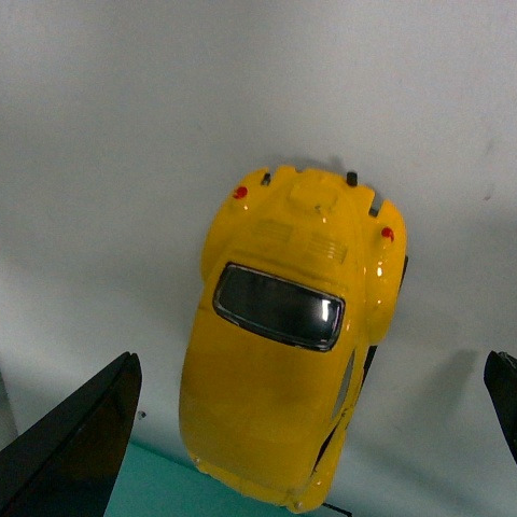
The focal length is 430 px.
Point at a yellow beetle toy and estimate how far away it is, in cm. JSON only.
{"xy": [290, 334], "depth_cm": 7.9}
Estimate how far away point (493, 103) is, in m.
0.08
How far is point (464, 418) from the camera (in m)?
0.11
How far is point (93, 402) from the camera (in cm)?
7.8
